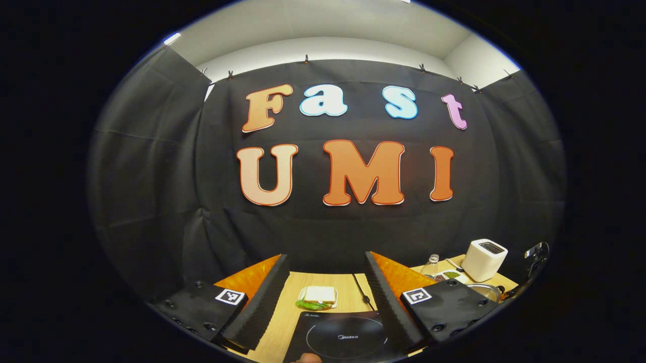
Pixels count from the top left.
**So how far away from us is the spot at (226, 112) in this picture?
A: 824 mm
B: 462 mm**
A: 824 mm

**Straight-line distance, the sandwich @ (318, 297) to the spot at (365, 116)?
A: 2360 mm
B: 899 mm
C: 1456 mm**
B: 899 mm

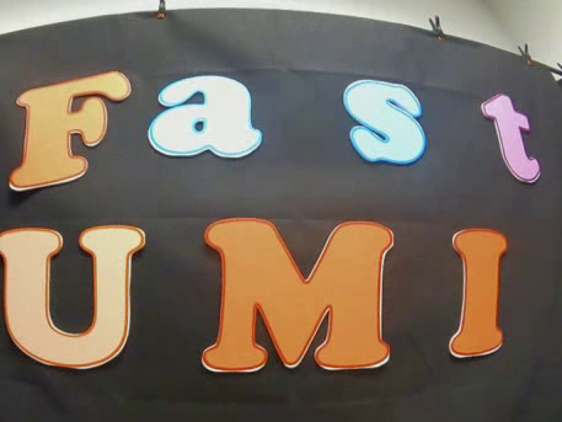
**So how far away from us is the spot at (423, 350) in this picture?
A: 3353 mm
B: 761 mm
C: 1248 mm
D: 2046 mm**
B: 761 mm

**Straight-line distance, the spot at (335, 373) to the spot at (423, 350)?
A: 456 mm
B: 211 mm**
B: 211 mm

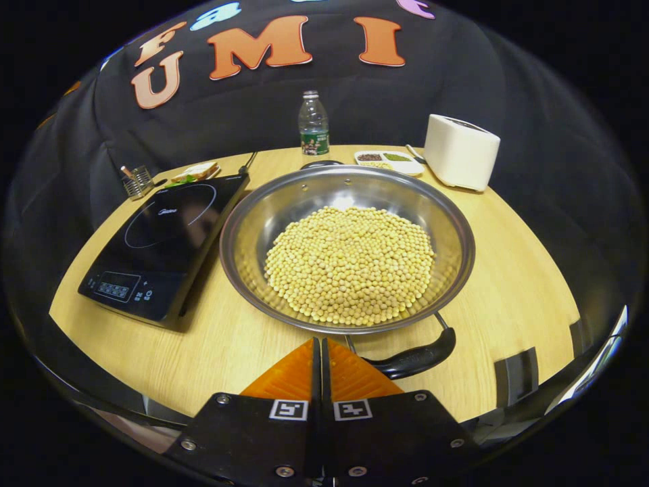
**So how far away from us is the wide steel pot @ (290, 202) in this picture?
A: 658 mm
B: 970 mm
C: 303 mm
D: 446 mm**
C: 303 mm

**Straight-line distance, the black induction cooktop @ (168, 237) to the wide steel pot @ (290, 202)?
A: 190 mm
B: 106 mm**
A: 190 mm

